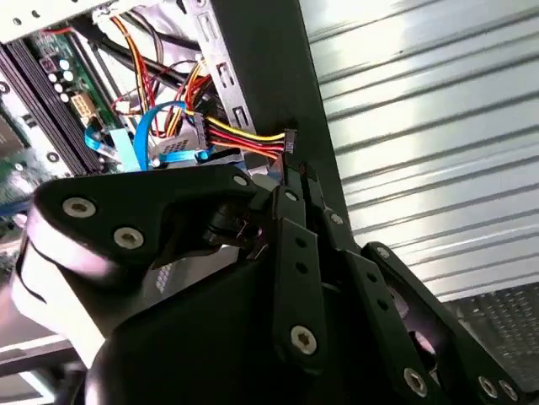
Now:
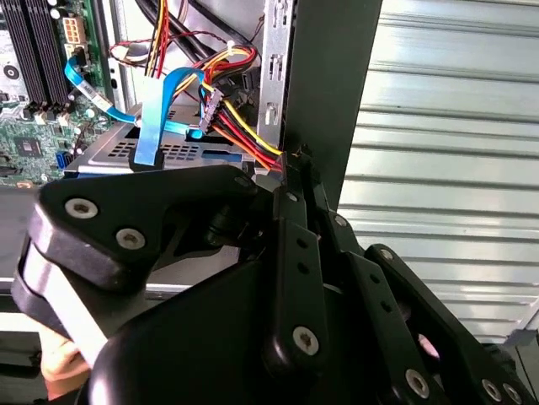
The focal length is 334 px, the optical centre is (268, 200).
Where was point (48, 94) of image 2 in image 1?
[84, 164]
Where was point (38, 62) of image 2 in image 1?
[67, 141]
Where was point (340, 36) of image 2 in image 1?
[268, 23]
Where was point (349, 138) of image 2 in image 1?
[322, 114]
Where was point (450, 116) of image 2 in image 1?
[460, 39]
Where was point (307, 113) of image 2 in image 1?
[270, 104]
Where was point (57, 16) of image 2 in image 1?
[67, 99]
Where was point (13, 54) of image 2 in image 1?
[48, 142]
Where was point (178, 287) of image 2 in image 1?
hidden
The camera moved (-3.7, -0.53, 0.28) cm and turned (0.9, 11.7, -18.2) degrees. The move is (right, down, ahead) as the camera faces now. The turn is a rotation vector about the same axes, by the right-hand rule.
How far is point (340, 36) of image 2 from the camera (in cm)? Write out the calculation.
Match in image 1: (268, 23)
Lens distortion: small
With the camera's turn undone = (268, 23) rotated by (-0.9, -11.7, 18.2) degrees = (255, 27)
Disparity in x = 255 - 340 = -85 px
Pixels from centre = 255 - 268 = -13 px
Depth = (focal length · move right - pixels from centre · move ahead) / disparity = (334 · (-3.7) - (-13) · 0.28) / (-85) = (-1235.8 - (-3.64)) / (-85) = -1232.16 / (-85) = 14.5 cm
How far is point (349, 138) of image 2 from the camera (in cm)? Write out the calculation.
Match in image 1: (322, 114)
Lens distortion: small
With the camera's turn undone = (322, 114) rotated by (-0.9, -11.7, 18.2) degrees = (277, 131)
Disparity in x = 277 - 349 = -72 px
Pixels from centre = 277 - 268 = 9 px
Depth = (focal length · move right - pixels from centre · move ahead) / disparity = (334 · (-3.7) - 9 · 0.28) / (-72) = (-1235.8 - 2.52) / (-72) = -1238.32 / (-72) = 17.2 cm
